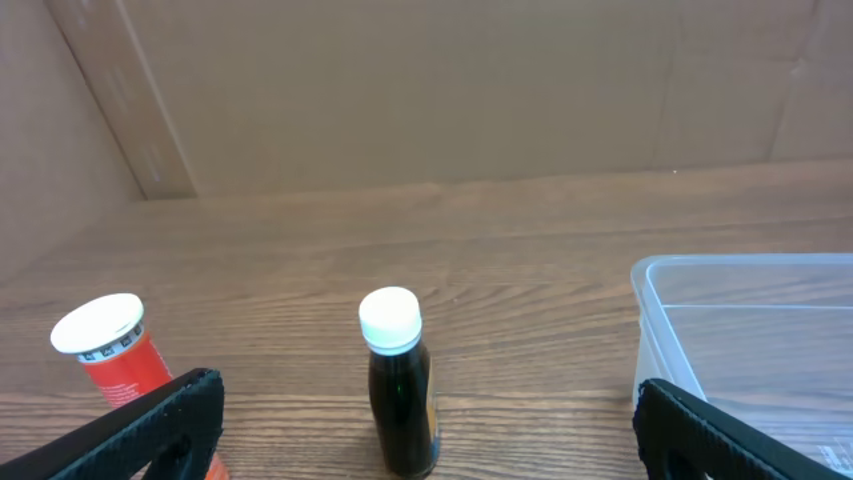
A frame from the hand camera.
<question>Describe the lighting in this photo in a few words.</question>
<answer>Soft, even and fairly bright.</answer>
<question>To get my fingers lined up with the white cap at pixel (99,322), which way and how far do I move sideways?</question>
<answer>14.2 cm to the left, approximately.</answer>
<question>From the fingertips, how far forward (along the gripper axis) is the white cap at pixel (99,322)?</question>
<answer>The white cap at pixel (99,322): 8.0 cm.</answer>
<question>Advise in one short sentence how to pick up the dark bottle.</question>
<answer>Grip it gently around its body and keep it upright as you lift.</answer>
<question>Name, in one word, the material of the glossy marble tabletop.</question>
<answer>Wood</answer>
